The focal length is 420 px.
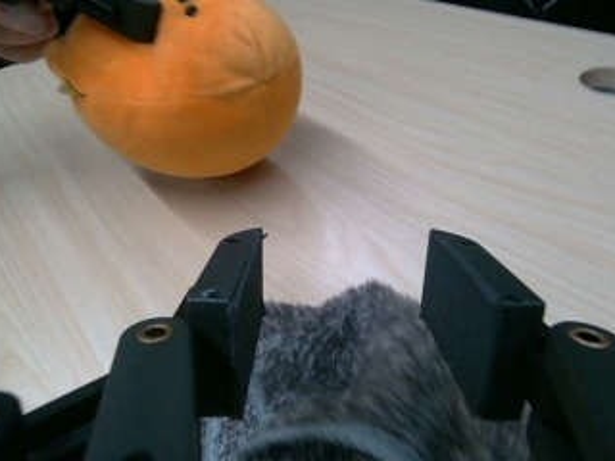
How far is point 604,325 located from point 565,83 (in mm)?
236

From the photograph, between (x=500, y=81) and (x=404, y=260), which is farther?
(x=500, y=81)

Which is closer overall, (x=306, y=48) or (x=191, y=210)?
(x=191, y=210)

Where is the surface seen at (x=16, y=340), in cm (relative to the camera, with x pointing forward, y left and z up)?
(21.8, 15.4, -5.9)

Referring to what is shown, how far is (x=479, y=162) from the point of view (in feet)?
0.923

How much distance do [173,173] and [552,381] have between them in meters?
0.229

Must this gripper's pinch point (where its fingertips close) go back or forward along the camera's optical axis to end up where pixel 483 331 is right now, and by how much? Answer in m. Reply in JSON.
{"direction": "back", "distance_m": 0.036}

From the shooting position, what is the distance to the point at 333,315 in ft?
0.523

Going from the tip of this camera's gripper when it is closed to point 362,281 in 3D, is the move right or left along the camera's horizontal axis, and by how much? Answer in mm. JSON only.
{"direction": "right", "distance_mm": 21}

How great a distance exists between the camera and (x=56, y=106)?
1.363 feet

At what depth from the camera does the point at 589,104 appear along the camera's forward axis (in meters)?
0.316

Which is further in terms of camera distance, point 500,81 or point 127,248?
point 500,81

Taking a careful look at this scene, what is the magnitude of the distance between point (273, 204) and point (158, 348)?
0.212 metres

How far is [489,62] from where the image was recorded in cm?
38.2

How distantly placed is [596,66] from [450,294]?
1.235 ft

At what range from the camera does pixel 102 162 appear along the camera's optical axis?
332mm

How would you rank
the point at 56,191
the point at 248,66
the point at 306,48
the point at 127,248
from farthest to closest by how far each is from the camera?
the point at 306,48 > the point at 56,191 > the point at 127,248 > the point at 248,66

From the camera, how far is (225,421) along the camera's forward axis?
0.151 m

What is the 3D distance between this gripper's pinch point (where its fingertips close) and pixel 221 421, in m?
0.084

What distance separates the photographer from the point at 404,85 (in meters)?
0.368

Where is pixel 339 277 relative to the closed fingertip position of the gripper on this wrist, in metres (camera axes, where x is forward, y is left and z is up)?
(0.113, -0.009, -0.019)

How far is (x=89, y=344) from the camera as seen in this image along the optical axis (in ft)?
0.695

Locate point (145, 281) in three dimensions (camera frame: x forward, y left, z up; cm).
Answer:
(23.8, 9.3, -2.9)

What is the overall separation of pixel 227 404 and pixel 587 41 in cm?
46.9

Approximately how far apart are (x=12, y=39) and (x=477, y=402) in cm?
28.1

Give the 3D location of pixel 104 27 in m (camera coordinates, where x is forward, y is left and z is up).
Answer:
(0.217, 0.106, 0.106)

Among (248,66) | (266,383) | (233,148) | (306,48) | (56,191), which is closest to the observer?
(266,383)
